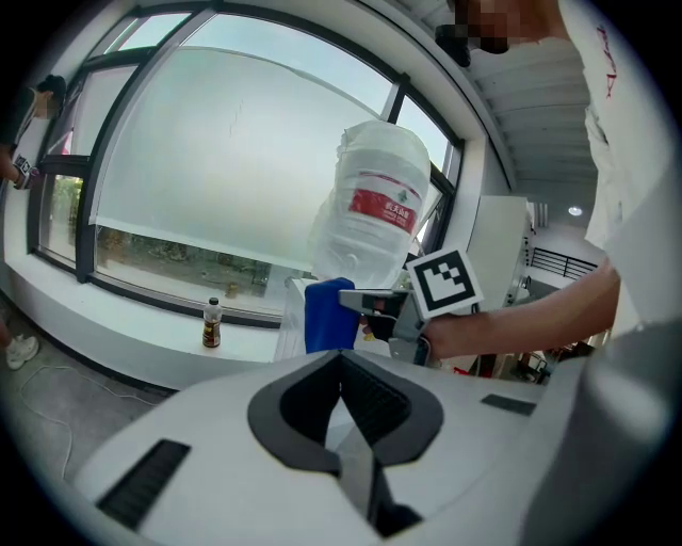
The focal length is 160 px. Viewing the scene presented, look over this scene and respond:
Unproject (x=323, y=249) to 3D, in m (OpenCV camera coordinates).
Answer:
(-0.039, -0.055, 0.373)

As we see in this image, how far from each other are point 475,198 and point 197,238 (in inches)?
81.79

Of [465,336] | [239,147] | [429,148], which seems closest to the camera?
[465,336]

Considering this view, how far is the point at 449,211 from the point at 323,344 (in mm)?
1673

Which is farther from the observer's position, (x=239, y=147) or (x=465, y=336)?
(x=239, y=147)

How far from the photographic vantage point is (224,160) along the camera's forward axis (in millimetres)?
642

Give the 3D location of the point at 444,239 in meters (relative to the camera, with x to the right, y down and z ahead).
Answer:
(0.981, -0.312, 1.341)

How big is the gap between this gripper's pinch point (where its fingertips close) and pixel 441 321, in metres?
0.123

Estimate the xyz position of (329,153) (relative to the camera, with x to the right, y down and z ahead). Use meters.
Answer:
(-0.063, -0.729, 0.849)

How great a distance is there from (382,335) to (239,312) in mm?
948

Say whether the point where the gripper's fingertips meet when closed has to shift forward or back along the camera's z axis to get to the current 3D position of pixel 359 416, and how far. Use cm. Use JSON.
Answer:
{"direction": "back", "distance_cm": 2.9}

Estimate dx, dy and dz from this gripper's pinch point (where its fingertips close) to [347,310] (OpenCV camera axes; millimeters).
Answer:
(5, 9, 146)

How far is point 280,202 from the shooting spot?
2.715ft

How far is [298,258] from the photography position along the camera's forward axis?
3.132 feet

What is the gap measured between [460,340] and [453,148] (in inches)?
84.44

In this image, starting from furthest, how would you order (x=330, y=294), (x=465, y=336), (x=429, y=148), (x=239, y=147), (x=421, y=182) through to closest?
1. (x=429, y=148)
2. (x=239, y=147)
3. (x=421, y=182)
4. (x=330, y=294)
5. (x=465, y=336)

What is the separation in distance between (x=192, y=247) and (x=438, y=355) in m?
1.144

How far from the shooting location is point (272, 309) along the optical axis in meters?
1.036

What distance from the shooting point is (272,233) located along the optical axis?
0.856 meters

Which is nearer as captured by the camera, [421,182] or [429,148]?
[421,182]

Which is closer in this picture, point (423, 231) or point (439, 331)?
point (439, 331)

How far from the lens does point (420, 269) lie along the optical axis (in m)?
0.162

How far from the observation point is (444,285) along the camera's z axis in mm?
147

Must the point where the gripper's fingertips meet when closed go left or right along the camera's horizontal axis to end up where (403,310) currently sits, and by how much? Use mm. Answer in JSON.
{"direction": "right", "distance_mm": 64}

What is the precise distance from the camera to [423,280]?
0.158 metres

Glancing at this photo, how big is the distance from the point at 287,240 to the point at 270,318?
0.498 meters

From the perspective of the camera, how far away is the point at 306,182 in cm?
84.9
